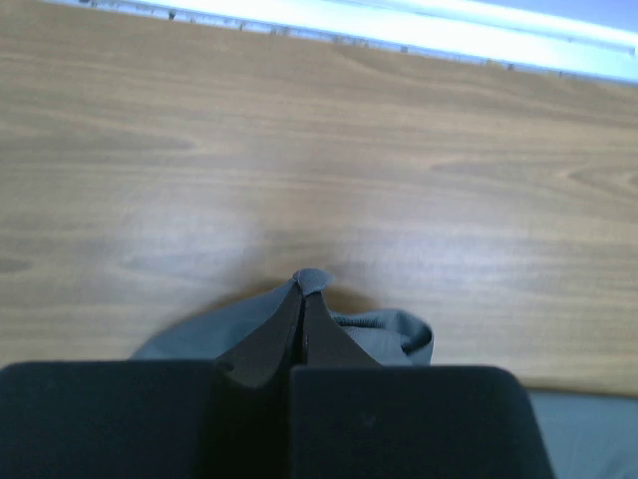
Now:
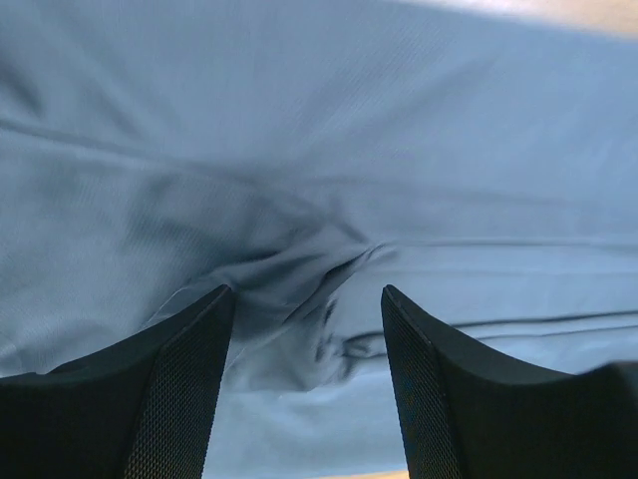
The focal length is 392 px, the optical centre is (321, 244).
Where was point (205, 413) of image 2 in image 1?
on the gripper
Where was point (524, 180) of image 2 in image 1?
out of view
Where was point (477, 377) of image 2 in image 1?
on the gripper
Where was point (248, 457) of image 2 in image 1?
out of view
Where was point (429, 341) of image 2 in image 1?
on the gripper
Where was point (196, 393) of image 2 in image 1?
on the gripper
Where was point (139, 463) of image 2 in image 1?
on the gripper
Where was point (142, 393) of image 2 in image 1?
on the gripper
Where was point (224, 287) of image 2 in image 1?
on the gripper
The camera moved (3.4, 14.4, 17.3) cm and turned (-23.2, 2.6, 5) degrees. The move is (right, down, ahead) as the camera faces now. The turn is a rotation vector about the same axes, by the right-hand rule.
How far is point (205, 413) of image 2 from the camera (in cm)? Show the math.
Same point in image 1: it moves with the camera, so can't triangulate
Depth by eye ≈ 11.2 cm
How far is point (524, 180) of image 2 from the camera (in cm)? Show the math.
Same point in image 1: out of view, so can't triangulate
Depth by eye ≈ 17.3 cm
